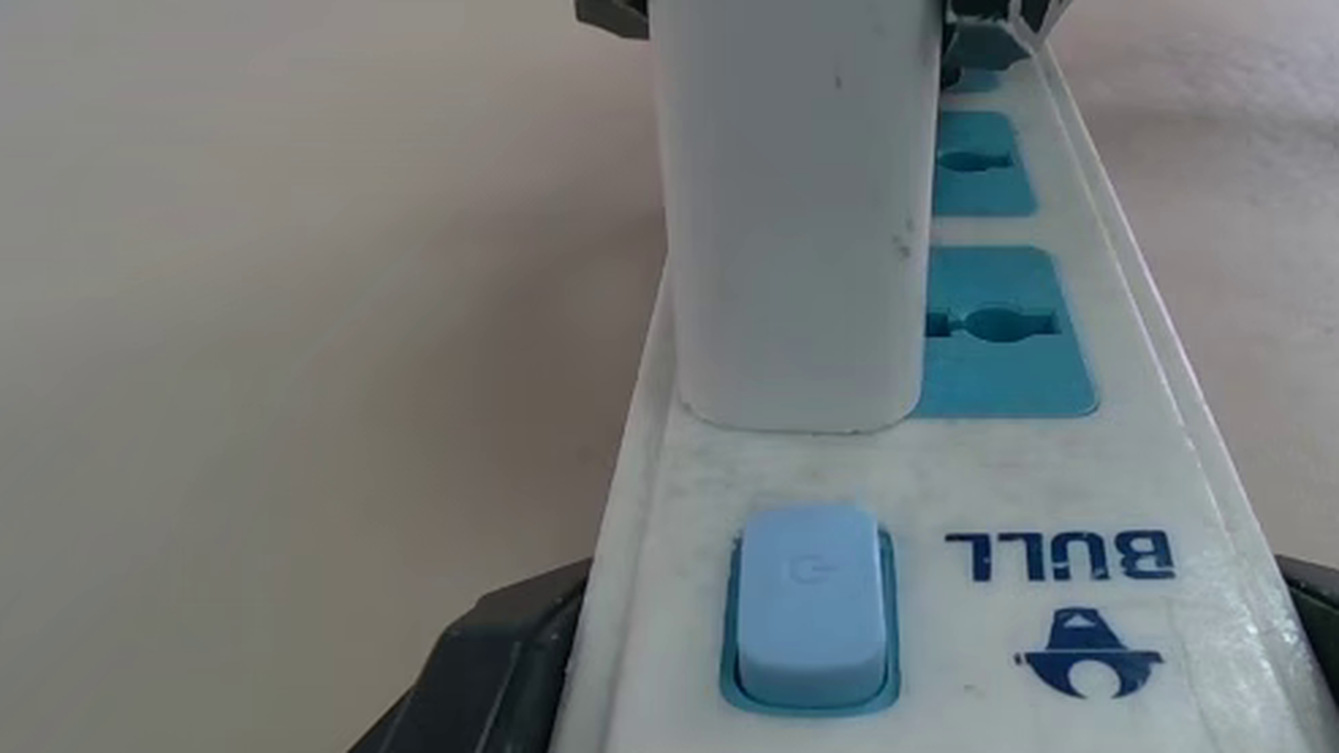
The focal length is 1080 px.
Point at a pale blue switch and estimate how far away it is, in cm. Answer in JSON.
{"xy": [808, 604], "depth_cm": 7.7}
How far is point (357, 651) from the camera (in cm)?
11.2
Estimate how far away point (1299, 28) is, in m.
0.258
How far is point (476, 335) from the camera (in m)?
0.154
